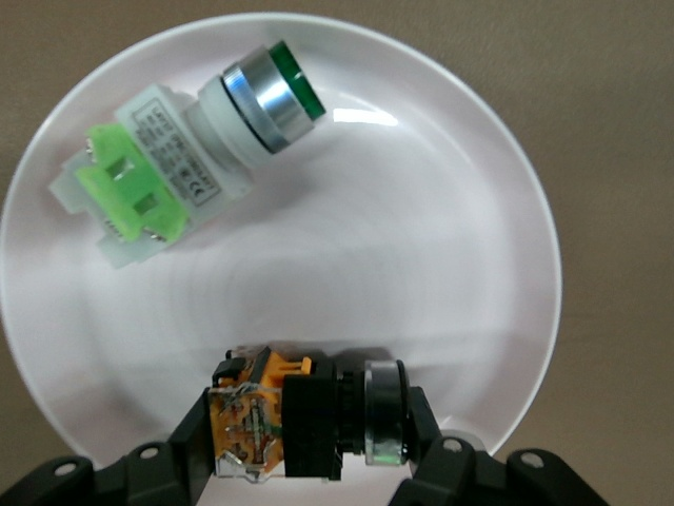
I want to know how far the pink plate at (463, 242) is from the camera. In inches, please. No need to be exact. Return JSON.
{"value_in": 6}
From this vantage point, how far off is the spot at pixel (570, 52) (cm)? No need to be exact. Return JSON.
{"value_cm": 13}
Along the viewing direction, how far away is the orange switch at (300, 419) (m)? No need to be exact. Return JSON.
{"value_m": 0.13}
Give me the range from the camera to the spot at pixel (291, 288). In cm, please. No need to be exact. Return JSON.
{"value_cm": 15}
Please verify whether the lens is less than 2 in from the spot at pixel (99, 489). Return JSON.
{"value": false}
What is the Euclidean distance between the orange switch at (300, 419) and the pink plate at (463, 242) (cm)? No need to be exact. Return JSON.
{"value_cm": 8}
